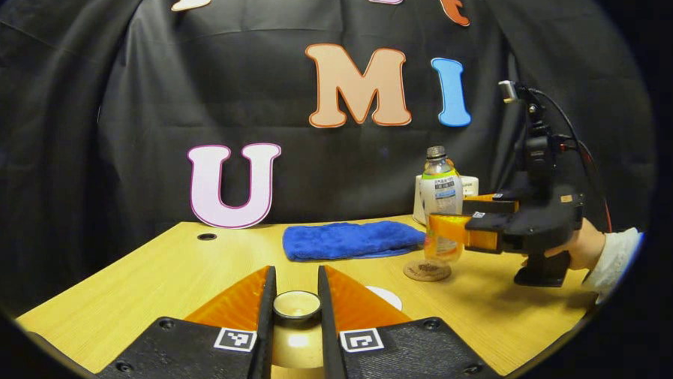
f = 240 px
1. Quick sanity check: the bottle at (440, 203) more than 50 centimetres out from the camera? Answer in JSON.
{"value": false}
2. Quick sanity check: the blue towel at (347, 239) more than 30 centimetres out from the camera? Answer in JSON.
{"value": true}
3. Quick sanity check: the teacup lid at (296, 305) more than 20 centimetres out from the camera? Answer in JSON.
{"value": false}
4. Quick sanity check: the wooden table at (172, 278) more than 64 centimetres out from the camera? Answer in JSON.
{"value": false}
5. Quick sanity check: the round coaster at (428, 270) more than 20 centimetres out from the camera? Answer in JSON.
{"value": true}
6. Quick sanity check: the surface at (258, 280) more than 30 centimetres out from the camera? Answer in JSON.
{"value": false}
